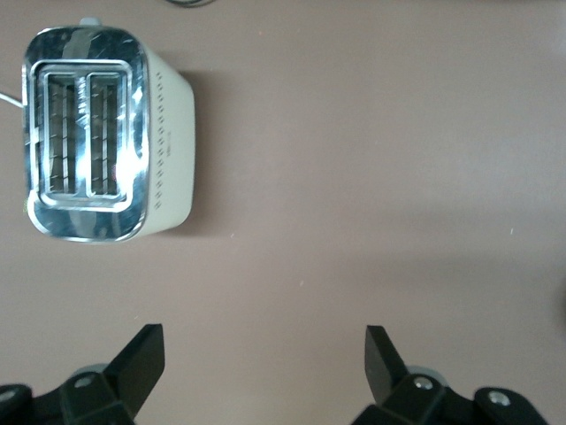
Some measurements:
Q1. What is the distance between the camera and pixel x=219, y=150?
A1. 56.4 cm

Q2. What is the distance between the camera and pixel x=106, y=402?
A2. 9.4 cm

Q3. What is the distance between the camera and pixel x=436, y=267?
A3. 55.1 cm

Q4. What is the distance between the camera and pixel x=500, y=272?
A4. 54.3 cm

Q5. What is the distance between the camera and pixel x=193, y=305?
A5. 58.7 cm

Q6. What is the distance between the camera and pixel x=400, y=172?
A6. 54.5 cm

